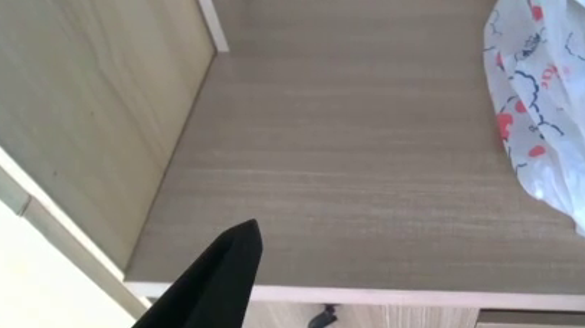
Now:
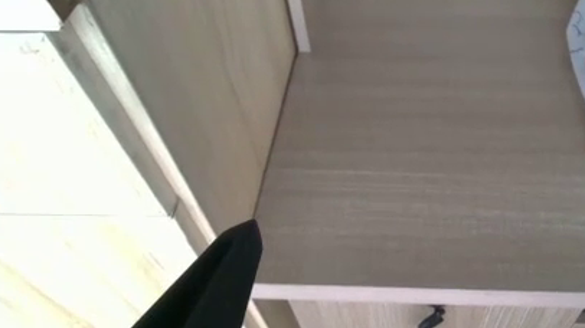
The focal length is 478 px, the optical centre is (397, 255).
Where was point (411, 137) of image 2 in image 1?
[316, 136]
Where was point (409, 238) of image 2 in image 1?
[299, 236]
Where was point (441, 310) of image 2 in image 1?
[331, 308]
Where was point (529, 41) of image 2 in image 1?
[450, 40]
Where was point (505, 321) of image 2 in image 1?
[406, 319]
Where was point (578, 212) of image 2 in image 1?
[472, 210]
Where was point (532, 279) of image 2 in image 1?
[415, 278]
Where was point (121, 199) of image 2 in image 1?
out of view
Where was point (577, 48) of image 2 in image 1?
[490, 46]
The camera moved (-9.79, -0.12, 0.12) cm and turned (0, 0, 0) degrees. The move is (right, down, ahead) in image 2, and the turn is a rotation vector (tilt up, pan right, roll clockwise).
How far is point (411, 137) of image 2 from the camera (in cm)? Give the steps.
Match in image 1: (316, 136)
Lens distortion: small
With the camera's turn undone = (316, 136) rotated by (0, 0, 0) degrees = (316, 136)
Disparity in x = 316 - 411 = -95 px
Pixels from centre = 316 - 397 = -81 px
Depth = (focal length * move right - pixels from centre * move ahead) / disparity = (478 * (-9.79) - (-81) * 0.12) / (-95) = (-4679.62 - (-9.72)) / (-95) = -4669.9 / (-95) = 49.2 cm
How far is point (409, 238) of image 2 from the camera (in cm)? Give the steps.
Match in image 1: (299, 236)
Lens distortion: small
With the camera's turn undone = (299, 236) rotated by (0, 0, 0) degrees = (299, 236)
Disparity in x = 299 - 409 = -110 px
Pixels from centre = 299 - 397 = -98 px
Depth = (focal length * move right - pixels from centre * move ahead) / disparity = (478 * (-9.79) - (-98) * 0.12) / (-110) = (-4679.62 - (-11.76)) / (-110) = -4667.86 / (-110) = 42.4 cm
